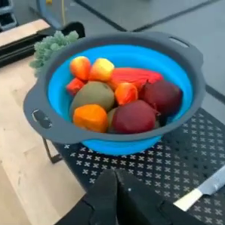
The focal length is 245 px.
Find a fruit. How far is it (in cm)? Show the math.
Location: (118, 95)
Endpoints: (115, 96), (136, 88)
Span in pixels = √((136 - 115)² + (96 - 88)²) = 22 px
Actual span ≈ 2.9 cm
Distance = focal length · actual span / span in pixels = 245 · 2.9 / 22 = 32.3 cm
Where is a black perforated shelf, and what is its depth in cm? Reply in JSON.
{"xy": [164, 170], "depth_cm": 30.9}
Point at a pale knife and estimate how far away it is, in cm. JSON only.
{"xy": [217, 181], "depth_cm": 29.1}
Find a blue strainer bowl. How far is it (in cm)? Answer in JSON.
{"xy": [58, 90], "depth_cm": 33.1}
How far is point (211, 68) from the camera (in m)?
2.011
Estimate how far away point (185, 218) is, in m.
0.063
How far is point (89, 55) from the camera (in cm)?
36.1
